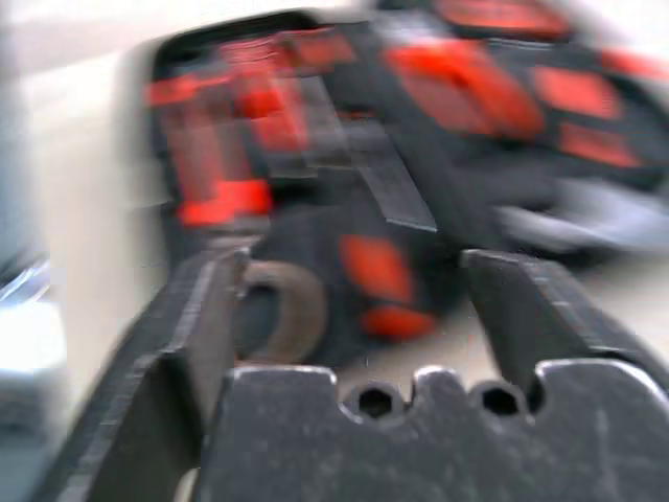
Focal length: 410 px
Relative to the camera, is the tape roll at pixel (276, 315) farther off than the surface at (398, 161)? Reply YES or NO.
NO
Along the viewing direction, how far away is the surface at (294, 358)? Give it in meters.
0.168 meters
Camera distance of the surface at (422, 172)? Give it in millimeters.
209 millimeters
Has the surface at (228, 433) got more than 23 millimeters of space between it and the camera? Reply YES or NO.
YES
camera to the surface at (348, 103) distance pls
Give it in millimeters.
241 millimeters
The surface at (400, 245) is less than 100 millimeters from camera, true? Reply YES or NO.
NO
